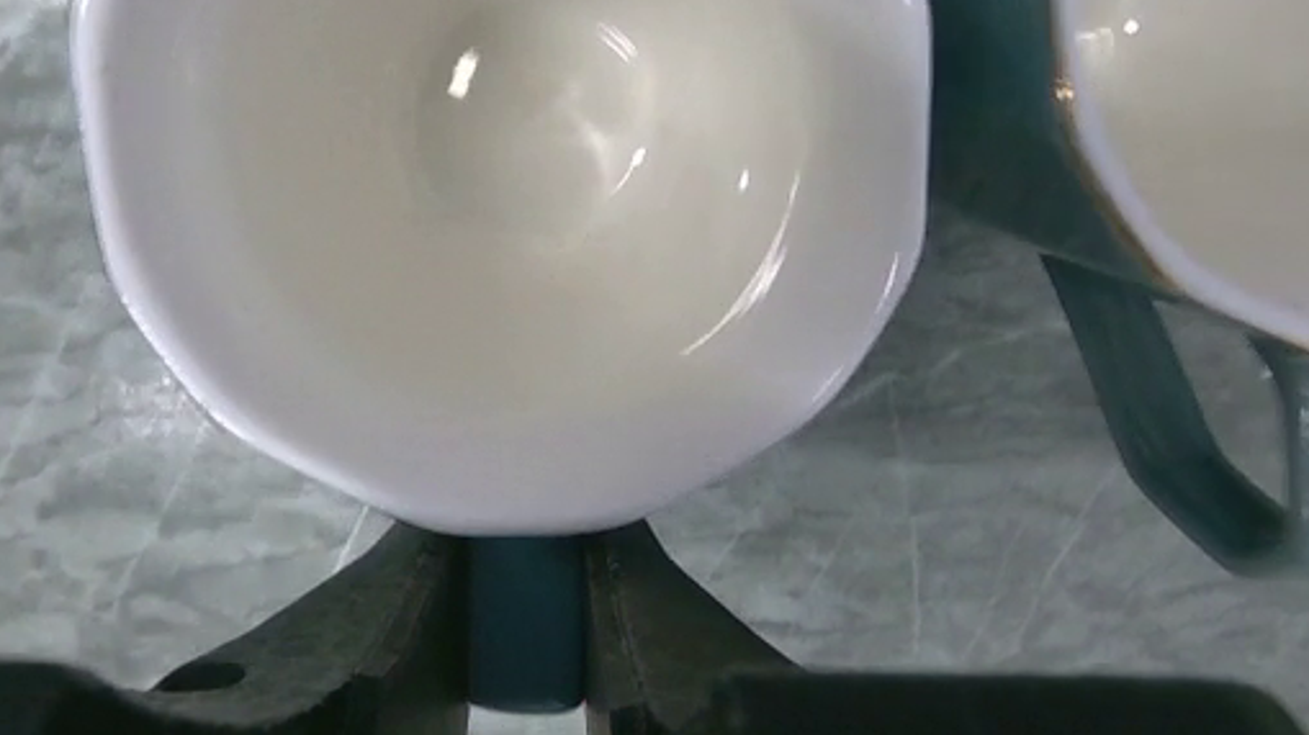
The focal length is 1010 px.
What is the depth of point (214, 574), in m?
0.228
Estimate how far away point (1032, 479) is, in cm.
22.3
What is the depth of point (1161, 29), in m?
0.187
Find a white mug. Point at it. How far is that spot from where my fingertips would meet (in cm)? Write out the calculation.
Where the fingertips would meet: at (527, 495), depth ≈ 14.9 cm
White mug: at (502, 78), depth ≈ 11.7 cm
Forward = object depth − fingertip depth = 11.7 − 14.9 = -3.2 cm
Right of the fingertips ≈ -0.2 cm
Down from the fingertips ≈ -5.2 cm
Straight-line distance = √(forward² + right² + down²) = √((-3.2)² + (-0.2)² + (-5.2)²) = 6.1 cm
